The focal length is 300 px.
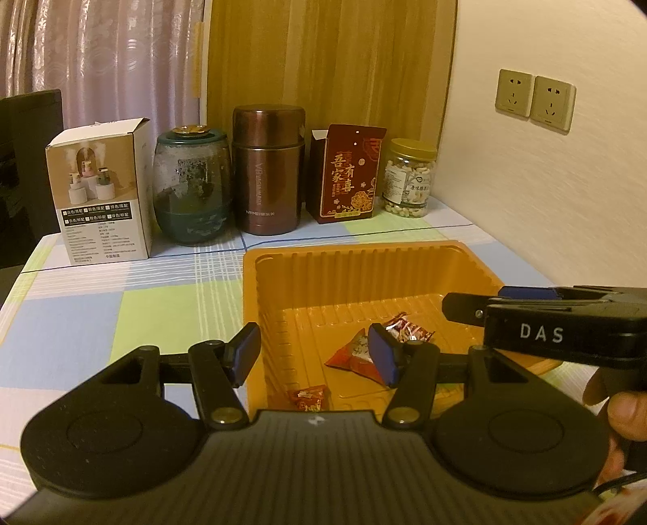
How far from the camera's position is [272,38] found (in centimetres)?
39.3

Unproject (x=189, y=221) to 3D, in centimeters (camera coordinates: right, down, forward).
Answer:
(-17.6, -4.8, 39.6)

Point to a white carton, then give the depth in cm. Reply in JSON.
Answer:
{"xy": [101, 194], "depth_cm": 30.7}

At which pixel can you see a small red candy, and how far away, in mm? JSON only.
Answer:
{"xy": [309, 397], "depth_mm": 220}

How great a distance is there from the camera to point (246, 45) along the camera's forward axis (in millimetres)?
385

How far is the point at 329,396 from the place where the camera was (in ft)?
0.78

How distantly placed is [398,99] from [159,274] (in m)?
0.53

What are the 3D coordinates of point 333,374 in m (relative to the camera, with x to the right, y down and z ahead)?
(0.016, 0.108, 0.260)

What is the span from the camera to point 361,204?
0.52m

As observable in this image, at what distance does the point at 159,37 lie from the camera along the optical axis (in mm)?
841

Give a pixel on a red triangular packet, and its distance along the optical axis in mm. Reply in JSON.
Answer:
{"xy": [352, 355], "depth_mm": 249}

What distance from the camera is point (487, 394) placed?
61 mm

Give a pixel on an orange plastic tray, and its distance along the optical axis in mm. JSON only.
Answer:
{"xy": [364, 252], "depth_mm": 327}

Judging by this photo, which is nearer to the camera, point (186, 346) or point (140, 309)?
point (186, 346)

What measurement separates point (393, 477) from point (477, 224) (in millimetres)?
628

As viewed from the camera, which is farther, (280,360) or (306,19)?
(306,19)

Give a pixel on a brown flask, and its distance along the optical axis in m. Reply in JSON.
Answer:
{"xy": [268, 170], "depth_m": 0.418}

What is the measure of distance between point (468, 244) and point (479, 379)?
1.593 ft

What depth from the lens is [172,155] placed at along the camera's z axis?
350 millimetres

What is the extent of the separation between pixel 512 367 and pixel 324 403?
178 mm

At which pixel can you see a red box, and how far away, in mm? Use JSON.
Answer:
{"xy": [349, 173], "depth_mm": 474}

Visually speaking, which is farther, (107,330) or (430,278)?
(430,278)

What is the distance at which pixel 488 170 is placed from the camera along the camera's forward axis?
0.52 meters
